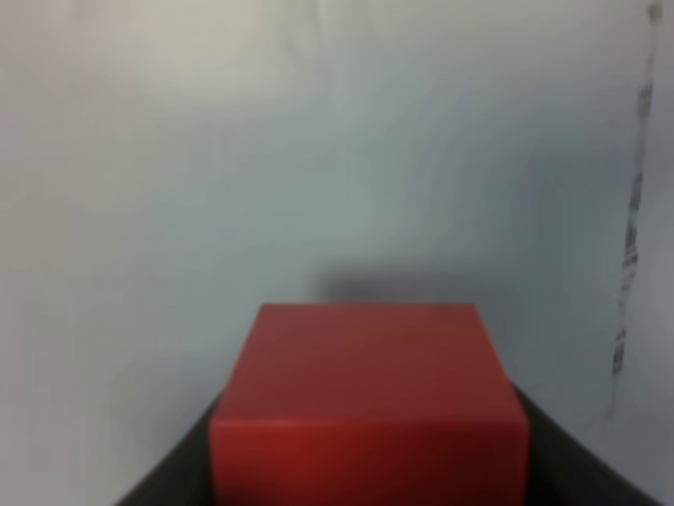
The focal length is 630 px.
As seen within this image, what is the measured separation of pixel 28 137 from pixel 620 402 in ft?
0.441

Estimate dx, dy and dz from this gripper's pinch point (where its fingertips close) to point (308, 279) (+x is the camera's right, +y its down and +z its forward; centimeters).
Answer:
(-1.1, -2.5, 3.9)

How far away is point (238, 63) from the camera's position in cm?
14.4

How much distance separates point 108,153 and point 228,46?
0.122 ft

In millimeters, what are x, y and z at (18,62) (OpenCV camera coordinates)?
(-70, -43, 143)

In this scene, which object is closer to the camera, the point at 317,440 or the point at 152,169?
the point at 317,440

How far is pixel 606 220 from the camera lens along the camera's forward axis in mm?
157

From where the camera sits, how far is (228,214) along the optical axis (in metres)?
0.154

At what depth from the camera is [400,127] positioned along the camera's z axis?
149mm

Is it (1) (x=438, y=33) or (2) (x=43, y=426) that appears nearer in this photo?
(1) (x=438, y=33)

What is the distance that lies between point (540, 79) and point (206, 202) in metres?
0.083

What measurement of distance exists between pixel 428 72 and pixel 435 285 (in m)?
0.052

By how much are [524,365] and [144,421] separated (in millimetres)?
101

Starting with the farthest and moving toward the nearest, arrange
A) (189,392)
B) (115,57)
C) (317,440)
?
(189,392) > (115,57) > (317,440)

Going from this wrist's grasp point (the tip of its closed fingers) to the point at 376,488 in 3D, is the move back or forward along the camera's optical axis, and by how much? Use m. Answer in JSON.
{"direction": "back", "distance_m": 0.028}

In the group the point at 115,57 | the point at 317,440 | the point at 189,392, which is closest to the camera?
the point at 317,440

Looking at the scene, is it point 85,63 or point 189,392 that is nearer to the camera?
point 85,63

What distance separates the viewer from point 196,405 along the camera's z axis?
0.167 metres

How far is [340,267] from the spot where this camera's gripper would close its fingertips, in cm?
4.8

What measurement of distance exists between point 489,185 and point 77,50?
0.326 ft

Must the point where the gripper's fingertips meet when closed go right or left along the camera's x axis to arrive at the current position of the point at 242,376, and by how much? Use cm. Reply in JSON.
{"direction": "left", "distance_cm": 1.9}

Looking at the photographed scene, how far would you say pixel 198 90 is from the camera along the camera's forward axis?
0.146 m

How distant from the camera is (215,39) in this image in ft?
0.469

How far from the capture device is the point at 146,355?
0.162 metres

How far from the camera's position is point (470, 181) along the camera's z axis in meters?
0.154

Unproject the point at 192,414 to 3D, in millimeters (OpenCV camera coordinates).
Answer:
(-37, 41, 167)

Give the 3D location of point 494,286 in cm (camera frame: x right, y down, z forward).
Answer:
(4.0, 0.7, 16.1)
